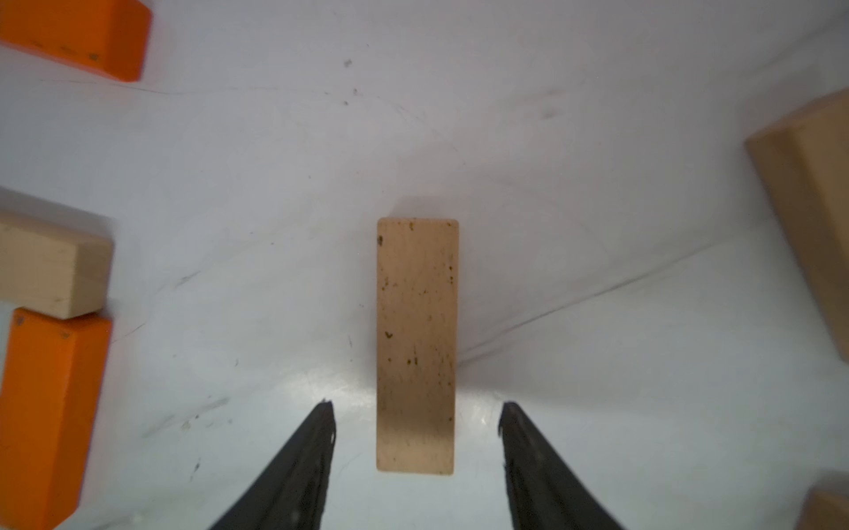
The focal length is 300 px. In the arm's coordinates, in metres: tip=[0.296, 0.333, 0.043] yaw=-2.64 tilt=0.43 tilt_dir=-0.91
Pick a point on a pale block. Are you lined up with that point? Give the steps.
Pale block: pixel (415, 320)
Going straight down, the gripper lands at: (417, 411)
Error right in the image ≈ -0.001 m
Error up in the image ≈ 0.029 m
Image right, in the arm's axes = (cos(yaw), sin(yaw)) = (cos(-2.64), sin(-2.64)) = (-0.877, -0.481)
Image up, in the arm's axes = (-sin(yaw), cos(yaw)) = (0.481, -0.877)
Move = error right * image right + error up * image up = -0.001 * (-0.877, -0.481) + 0.029 * (0.481, -0.877) = (0.015, -0.025) m
Goal = tip + move = (0.296, 0.333) + (0.015, -0.025) = (0.311, 0.308) m
Distance to move = sqrt(0.015^2 + (-0.025)^2) = 0.029 m
Lined up (within 0.02 m)? 0.029 >= 0.02, so no
